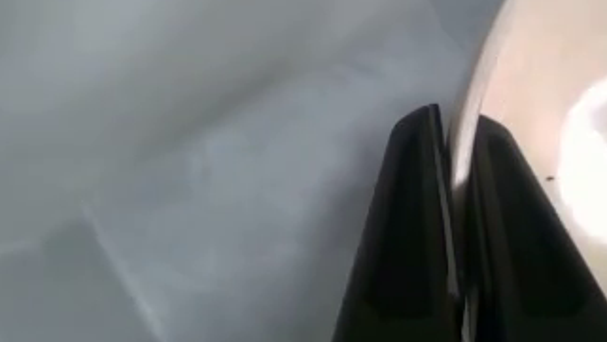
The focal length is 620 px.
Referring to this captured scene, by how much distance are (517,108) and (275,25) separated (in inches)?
9.44

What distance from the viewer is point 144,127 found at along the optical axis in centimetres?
42.2

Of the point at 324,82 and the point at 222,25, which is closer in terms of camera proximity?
the point at 222,25

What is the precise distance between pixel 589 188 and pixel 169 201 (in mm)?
571

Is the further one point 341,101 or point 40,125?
point 341,101

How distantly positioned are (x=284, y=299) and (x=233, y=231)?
9.2 cm

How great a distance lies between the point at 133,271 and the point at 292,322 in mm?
175

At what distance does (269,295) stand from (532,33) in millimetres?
585

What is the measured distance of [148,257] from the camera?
68.9cm

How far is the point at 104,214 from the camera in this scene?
683mm

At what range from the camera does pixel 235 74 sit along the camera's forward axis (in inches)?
16.56

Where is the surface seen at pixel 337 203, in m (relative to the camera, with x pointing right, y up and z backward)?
(0.037, -0.034, -0.668)

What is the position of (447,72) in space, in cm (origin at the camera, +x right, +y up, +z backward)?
(15.1, 10.4, -64.3)

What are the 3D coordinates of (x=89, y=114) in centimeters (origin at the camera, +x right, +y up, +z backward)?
(-10.7, 2.9, -33.6)

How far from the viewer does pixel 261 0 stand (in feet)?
1.021

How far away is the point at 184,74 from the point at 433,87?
0.355 metres

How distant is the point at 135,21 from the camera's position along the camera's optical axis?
25.6 cm

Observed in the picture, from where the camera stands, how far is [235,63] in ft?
1.279

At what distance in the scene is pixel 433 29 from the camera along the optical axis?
637mm

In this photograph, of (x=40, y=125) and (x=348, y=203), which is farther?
(x=348, y=203)

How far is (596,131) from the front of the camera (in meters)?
0.153
